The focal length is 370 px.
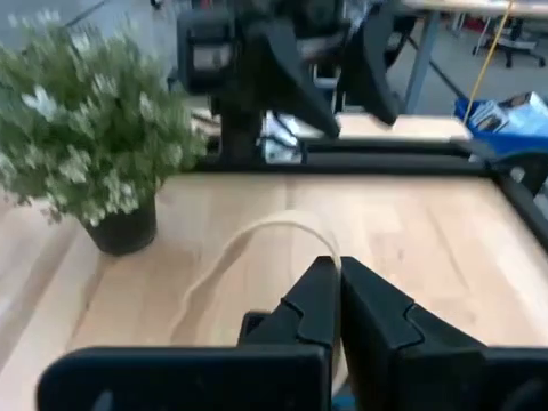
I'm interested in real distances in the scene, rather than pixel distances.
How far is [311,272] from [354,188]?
0.418 m

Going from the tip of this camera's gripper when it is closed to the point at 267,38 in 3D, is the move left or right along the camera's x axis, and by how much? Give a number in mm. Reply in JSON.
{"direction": "left", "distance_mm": 21}

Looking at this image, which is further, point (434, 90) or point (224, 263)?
point (434, 90)

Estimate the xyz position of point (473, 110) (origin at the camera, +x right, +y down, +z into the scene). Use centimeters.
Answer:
(124.6, -59.7, 223.5)

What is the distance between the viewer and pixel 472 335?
332mm

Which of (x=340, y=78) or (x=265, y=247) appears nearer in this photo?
(x=340, y=78)

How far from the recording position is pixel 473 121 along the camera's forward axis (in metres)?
2.125

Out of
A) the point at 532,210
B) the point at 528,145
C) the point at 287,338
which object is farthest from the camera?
the point at 528,145

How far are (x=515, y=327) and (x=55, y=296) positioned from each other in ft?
1.445

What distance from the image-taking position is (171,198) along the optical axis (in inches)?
18.80

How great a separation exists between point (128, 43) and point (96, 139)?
78mm

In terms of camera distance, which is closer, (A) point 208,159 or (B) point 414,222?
(B) point 414,222

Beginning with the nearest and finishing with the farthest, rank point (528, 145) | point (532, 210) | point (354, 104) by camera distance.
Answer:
point (354, 104) → point (532, 210) → point (528, 145)

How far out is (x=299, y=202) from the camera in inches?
18.69

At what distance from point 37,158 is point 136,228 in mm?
122

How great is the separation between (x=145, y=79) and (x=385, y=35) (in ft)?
0.600

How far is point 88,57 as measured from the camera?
10.93 inches

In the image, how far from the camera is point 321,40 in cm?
26.2

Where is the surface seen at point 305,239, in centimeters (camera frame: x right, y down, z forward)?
(3.7, 3.9, 42.5)

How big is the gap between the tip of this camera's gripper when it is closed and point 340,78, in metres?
0.201

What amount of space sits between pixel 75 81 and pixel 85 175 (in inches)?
2.64

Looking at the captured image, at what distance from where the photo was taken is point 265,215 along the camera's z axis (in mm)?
455

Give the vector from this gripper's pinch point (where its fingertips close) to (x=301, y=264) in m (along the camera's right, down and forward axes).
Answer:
(0.013, 0.044, 0.288)

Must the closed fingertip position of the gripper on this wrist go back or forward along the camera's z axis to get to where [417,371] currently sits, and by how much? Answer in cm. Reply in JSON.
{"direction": "back", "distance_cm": 5.8}

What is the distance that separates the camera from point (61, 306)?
0.354 m

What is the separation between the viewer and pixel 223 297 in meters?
0.364

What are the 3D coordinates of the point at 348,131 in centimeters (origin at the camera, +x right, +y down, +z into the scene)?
(12.0, -11.7, 58.5)
